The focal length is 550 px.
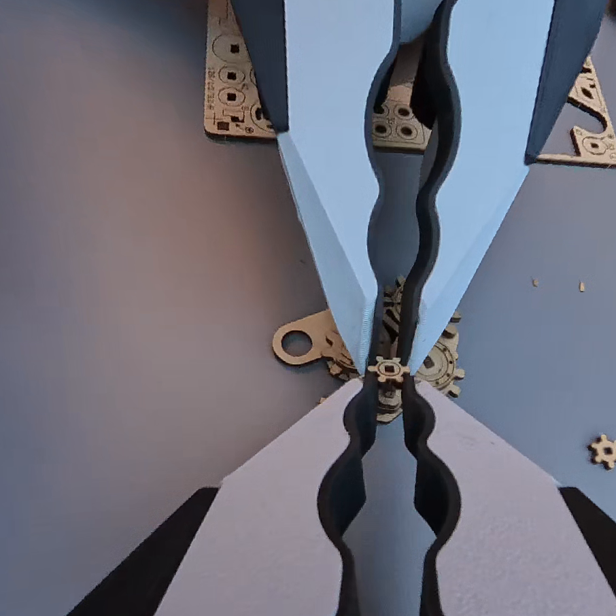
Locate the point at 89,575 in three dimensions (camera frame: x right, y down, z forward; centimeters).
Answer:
(-5.9, 7.4, 14.8)

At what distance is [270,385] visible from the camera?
18.3 centimetres

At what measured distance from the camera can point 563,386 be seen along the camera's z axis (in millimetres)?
186

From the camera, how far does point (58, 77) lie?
10.03 inches

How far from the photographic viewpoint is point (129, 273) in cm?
20.5

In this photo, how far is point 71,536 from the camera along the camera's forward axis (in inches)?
6.09

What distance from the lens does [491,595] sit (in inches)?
2.57

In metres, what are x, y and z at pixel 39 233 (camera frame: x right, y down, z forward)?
(-0.088, -0.020, 0.213)

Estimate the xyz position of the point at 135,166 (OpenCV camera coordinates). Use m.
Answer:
(-0.060, -0.047, 0.233)

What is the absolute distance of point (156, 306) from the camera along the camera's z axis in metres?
0.198

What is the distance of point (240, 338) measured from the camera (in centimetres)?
19.2

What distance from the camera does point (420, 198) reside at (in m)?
0.155
